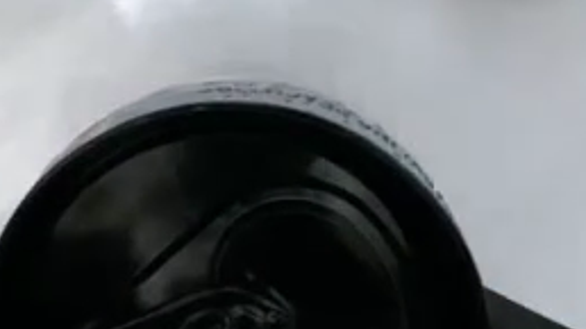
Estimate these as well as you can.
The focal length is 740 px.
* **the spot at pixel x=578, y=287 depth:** 28.1 cm
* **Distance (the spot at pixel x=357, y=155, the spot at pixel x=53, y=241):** 3.5 cm
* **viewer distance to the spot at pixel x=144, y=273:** 8.0 cm
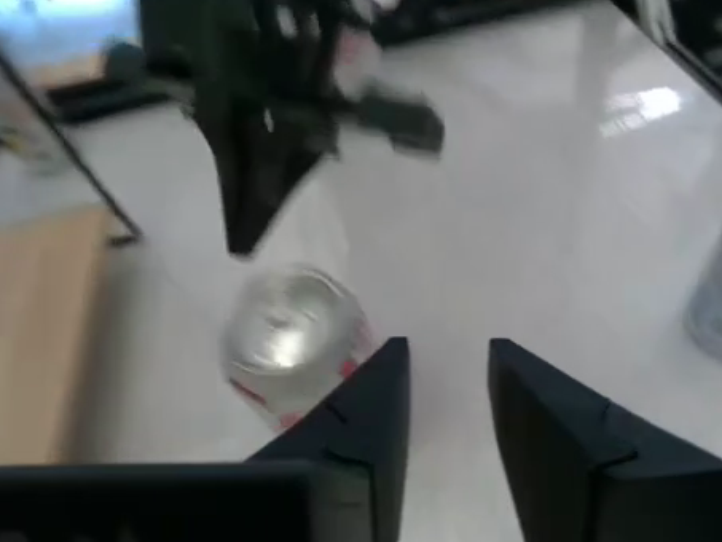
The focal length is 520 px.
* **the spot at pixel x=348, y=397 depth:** 7.7 cm
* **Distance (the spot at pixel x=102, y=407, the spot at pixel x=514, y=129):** 39.9 cm
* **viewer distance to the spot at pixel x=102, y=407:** 36.3 cm
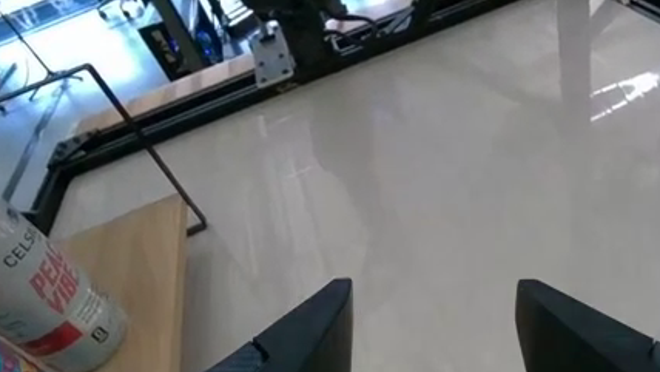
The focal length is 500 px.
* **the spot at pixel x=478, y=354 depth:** 31.4 cm
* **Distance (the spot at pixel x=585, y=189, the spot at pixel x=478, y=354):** 16.9 cm
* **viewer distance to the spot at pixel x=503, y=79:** 54.5 cm
